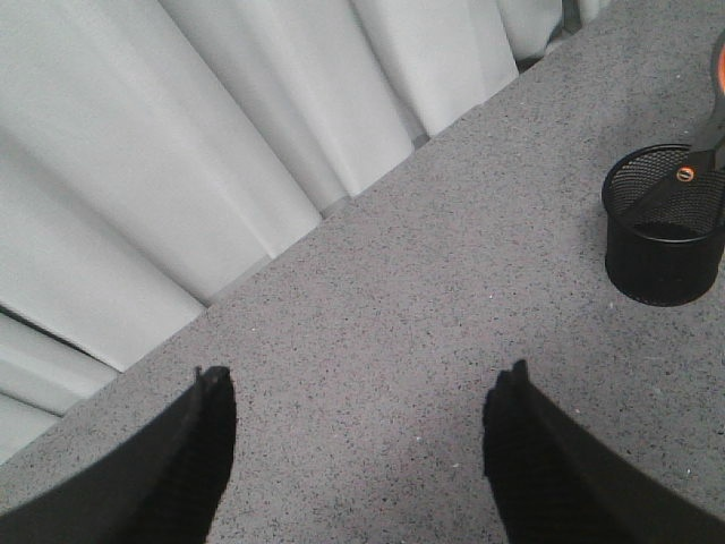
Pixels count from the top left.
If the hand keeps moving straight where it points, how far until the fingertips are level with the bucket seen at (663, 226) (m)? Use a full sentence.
The remaining forward travel before the fingers are even with the bucket seen at (663, 226) is 0.336 m.

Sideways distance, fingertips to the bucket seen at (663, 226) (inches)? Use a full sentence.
Lining my fingers up with the bucket seen at (663, 226) takes a sideways move of 9.8 in right.

